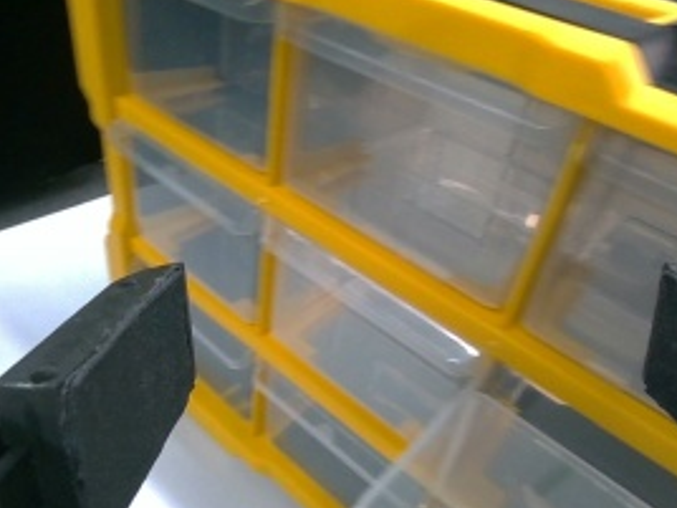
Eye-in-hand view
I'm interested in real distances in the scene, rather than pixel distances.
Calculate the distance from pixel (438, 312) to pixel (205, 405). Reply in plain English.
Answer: approx 23.1 cm
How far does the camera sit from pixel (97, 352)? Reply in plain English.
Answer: Maybe 7.1 cm.
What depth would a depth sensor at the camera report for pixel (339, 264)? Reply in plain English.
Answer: Looks like 23.5 cm.
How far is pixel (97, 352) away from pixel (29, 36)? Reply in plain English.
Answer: I'd say 139.5 cm.
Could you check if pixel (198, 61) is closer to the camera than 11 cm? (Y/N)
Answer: N.
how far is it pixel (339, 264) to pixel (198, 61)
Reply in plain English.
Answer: Estimated: 12.0 cm.
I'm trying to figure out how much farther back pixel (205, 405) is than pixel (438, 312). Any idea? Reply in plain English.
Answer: It's 17.5 cm deeper.
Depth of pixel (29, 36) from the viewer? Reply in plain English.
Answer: 121.7 cm or so.
